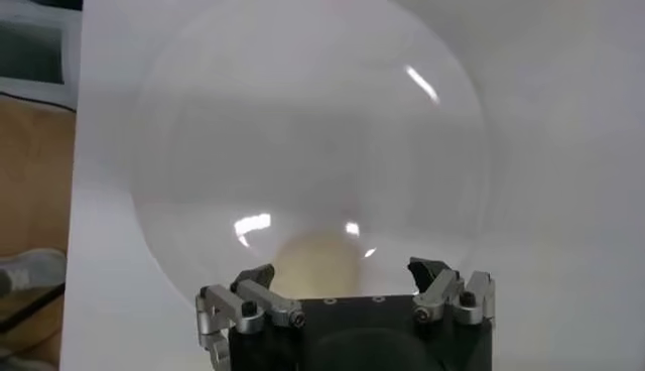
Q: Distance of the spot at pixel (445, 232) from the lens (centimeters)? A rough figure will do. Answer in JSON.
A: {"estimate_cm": 32}
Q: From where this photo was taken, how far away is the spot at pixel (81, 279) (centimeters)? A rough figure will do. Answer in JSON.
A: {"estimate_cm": 29}
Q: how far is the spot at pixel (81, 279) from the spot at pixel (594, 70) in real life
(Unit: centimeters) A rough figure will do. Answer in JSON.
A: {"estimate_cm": 53}
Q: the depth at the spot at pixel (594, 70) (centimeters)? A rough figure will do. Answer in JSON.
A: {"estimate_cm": 33}
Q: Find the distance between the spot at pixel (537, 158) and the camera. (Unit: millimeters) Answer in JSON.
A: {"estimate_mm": 328}
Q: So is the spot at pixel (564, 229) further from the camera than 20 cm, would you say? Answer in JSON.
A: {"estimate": true}
